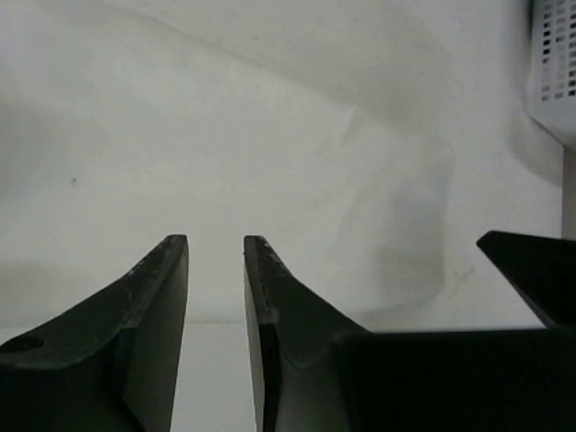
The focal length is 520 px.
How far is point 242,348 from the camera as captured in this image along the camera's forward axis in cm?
27.2

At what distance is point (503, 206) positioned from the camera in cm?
55.3

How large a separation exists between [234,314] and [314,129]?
0.120 metres

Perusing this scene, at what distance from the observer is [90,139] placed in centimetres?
20.1

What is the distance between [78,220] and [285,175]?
0.127m

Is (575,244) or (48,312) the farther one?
(575,244)

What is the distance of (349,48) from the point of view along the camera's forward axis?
34.0cm

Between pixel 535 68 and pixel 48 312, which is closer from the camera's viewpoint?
pixel 48 312

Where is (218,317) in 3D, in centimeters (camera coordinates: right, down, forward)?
(-3.5, 5.0, 25.8)

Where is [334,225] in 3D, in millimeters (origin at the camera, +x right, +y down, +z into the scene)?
(28, 5, 330)

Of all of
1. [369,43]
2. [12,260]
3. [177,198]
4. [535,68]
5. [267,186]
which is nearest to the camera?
[12,260]

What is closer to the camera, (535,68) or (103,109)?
(103,109)

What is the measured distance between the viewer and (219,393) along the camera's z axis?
26.0 centimetres

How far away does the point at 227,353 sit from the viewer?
0.264 metres

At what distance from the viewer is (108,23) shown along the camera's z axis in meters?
0.206

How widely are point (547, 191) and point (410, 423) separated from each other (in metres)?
0.707

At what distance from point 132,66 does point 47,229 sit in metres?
0.078

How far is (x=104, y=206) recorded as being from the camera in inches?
8.18

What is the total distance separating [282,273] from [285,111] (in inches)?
7.62

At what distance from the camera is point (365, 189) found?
1.171ft

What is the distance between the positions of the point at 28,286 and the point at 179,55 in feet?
0.399

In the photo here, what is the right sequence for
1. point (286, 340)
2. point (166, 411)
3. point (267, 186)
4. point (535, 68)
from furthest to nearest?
point (535, 68), point (267, 186), point (166, 411), point (286, 340)

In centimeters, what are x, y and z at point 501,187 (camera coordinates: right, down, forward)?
(21.4, -2.9, 54.9)
